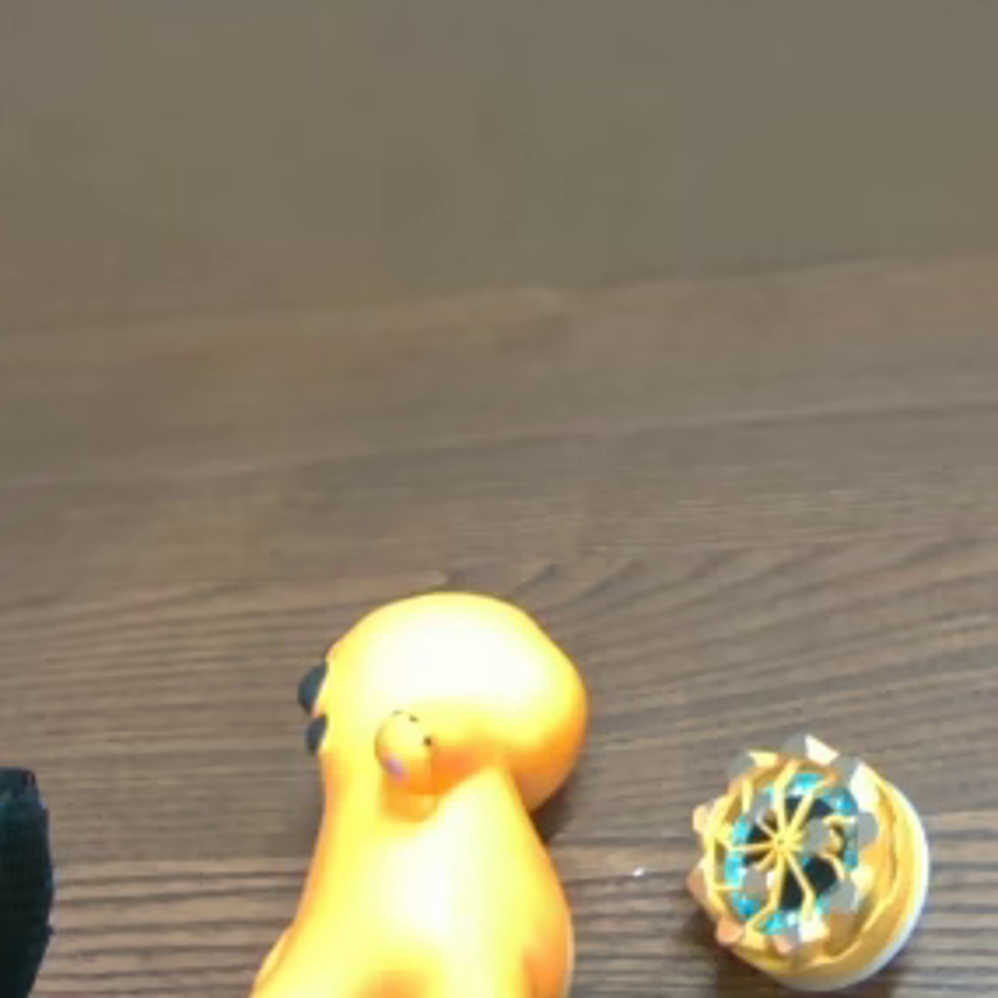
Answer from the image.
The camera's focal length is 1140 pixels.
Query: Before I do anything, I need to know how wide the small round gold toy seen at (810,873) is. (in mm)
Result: Around 49 millimetres.
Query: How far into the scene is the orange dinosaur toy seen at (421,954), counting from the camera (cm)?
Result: Around 20.3 centimetres.
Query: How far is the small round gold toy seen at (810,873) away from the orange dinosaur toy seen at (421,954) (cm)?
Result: Around 8.8 centimetres.
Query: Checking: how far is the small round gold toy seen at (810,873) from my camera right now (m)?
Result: Around 0.246 metres.
